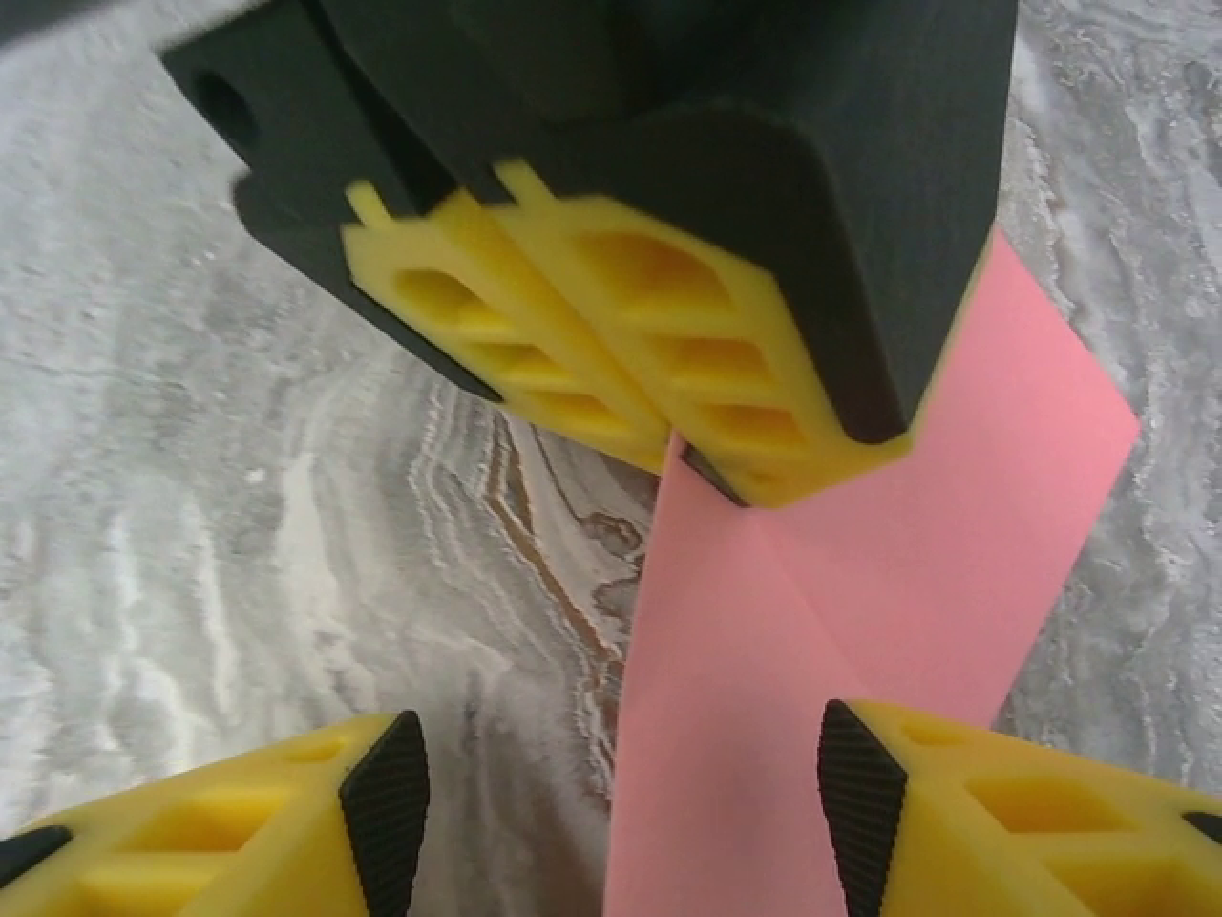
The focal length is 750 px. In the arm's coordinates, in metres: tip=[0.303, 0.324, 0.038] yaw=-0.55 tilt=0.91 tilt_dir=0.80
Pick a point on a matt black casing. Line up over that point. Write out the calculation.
Matt black casing: pixel (764, 115)
Spot straight below the gripper: (586, 752)
Offset right in the picture ≈ -0.013 m (measured parallel to the ground, though from here the point appears right of the landing spot)
Offset up in the picture ≈ 0.024 m
Picture right, in the arm's axes = (cos(yaw), sin(yaw)) = (cos(-0.55), sin(-0.55)) = (0.853, -0.523)
Picture up, in the arm's axes = (-sin(yaw), cos(yaw)) = (0.523, 0.853)
Move = offset right × picture right + offset up × picture up = -0.013 × (0.853, -0.523) + 0.024 × (0.523, 0.853) = (0.001, 0.027) m
Target = tip + move = (0.303, 0.324) + (0.001, 0.027) = (0.304, 0.351) m
Length of the move = √(0.001² + 0.027²) = 0.027 m
Lined up before moving (within 0.02 m)? 0.027 ≥ 0.02, so no
